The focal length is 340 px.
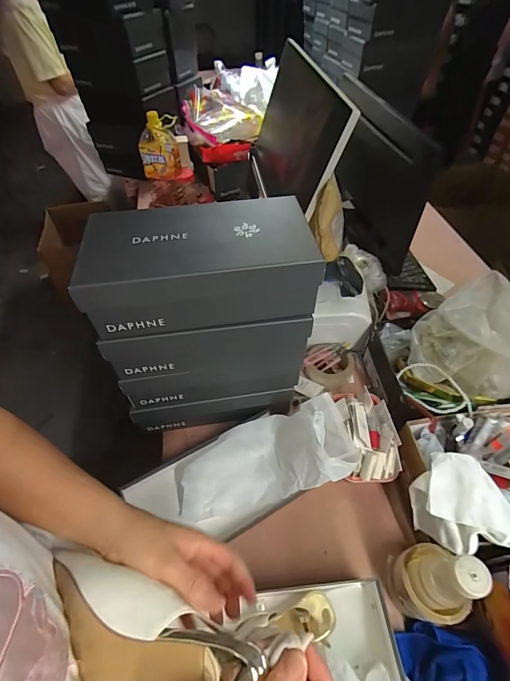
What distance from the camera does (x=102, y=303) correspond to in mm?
408

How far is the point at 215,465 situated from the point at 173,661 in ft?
1.07

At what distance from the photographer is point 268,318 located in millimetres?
476

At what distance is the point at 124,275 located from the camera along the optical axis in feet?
1.30

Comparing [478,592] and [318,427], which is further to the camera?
[318,427]

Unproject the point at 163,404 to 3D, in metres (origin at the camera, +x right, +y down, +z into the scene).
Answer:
(-0.161, 0.113, 0.605)

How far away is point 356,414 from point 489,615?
1.000 feet

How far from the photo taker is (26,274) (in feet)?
6.26

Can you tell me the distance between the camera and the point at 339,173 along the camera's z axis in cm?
87.6

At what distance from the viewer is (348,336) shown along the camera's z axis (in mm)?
751

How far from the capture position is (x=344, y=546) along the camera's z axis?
0.55 meters

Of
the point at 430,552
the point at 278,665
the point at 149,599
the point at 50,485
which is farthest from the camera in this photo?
the point at 430,552

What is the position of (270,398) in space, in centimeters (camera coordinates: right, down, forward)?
(2.9, 10.9, 64.2)

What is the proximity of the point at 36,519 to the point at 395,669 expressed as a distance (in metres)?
0.47

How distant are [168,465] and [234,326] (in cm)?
29.5

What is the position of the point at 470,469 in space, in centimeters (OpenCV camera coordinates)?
(31.1, 18.6, 48.9)

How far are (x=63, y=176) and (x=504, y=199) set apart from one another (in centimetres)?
263.9

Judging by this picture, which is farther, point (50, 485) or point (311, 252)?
point (311, 252)

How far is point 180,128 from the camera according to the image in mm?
1132

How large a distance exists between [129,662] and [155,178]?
1.08 meters

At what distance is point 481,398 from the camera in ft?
1.94

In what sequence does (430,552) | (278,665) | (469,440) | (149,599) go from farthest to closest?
(469,440) → (430,552) → (149,599) → (278,665)

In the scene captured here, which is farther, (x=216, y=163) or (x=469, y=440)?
(x=216, y=163)
